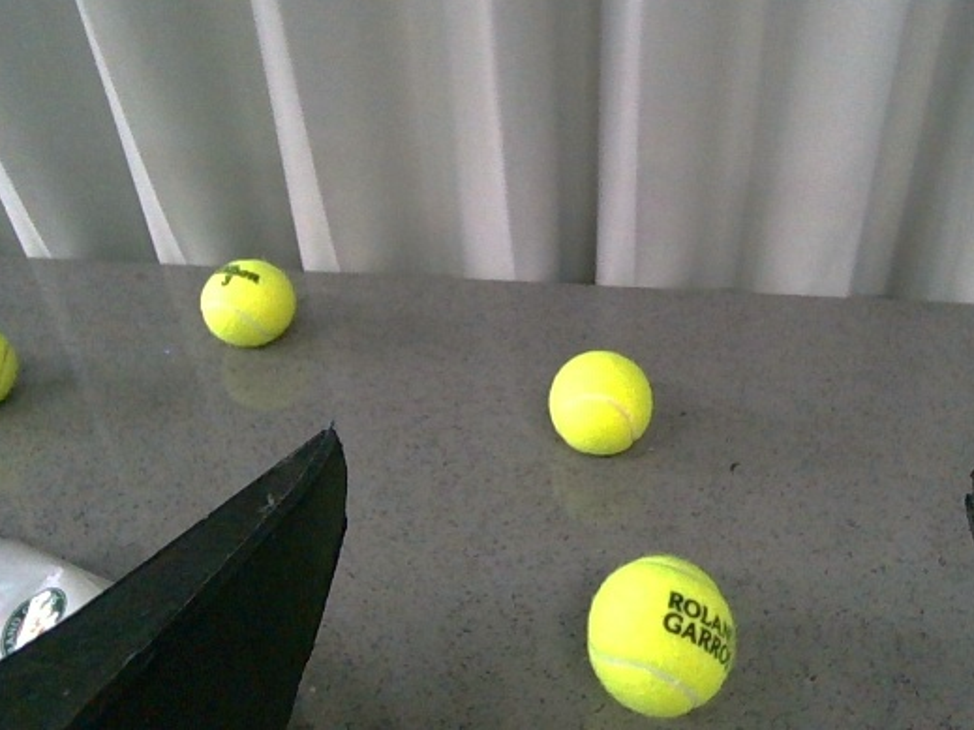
How far apart are the jaw tips and the plain yellow ball?
=> 367 mm
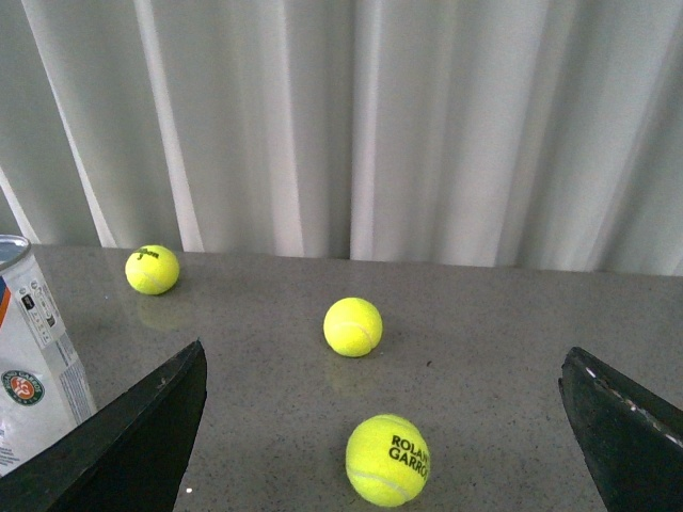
How far apart are the jaw tips and the can?
=> 269 mm
